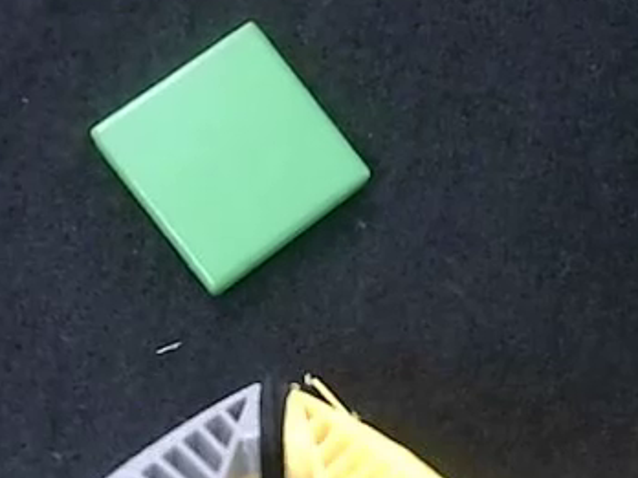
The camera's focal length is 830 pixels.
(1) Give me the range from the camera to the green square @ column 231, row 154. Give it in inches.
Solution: 5.7 in.
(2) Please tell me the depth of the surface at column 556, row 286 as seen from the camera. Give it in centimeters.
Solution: 15.4 cm.
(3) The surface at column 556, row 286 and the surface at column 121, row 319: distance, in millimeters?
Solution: 79 mm.
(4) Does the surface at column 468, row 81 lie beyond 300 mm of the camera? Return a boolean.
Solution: False
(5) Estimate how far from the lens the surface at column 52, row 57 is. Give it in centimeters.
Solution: 15.2 cm.
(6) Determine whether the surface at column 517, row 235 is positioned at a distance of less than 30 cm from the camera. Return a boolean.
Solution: True
